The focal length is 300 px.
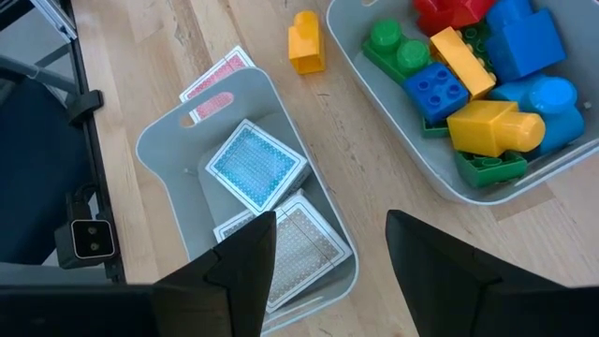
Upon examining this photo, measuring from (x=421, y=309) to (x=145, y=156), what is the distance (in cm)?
26.1

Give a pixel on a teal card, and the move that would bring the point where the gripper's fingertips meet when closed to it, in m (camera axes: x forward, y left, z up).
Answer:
(256, 168), offset (0.173, 0.051, 0.021)

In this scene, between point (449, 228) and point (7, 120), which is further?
point (7, 120)

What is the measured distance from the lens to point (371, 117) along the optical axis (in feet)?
0.967

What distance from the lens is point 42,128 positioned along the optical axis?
0.855m

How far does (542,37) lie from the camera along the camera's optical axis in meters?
0.212

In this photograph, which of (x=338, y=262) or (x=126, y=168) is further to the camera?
(x=126, y=168)

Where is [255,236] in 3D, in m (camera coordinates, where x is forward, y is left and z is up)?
(0.082, 0.012, -0.018)

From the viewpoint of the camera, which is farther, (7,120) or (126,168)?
(7,120)

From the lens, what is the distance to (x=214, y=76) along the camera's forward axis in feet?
1.103

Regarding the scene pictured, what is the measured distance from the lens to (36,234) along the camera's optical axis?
793 mm

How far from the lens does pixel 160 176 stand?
0.279 metres

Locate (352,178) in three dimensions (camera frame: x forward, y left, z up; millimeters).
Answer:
(289, -49, -7)

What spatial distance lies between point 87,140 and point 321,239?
35.0cm

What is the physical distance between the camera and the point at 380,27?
0.866 feet

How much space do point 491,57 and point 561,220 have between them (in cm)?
13.9

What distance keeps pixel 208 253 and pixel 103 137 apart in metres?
0.401

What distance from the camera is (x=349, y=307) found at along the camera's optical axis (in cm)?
26.7
